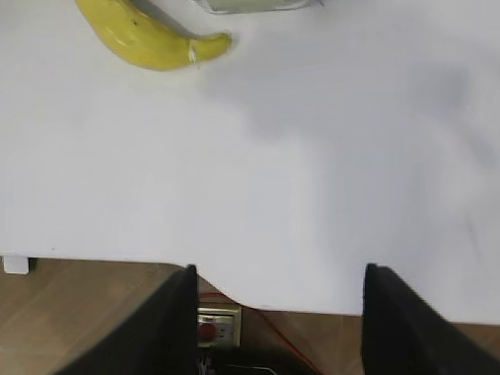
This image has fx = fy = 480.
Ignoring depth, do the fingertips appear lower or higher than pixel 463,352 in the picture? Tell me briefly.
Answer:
The fingertips are higher in the picture.
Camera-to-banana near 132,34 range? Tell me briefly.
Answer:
Roughly 30.8cm.
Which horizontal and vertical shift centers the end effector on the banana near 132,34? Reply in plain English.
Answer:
8.7cm to the left and 4.0cm up to line up with the banana near 132,34.
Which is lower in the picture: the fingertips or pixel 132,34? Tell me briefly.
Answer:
The fingertips are lower in the picture.
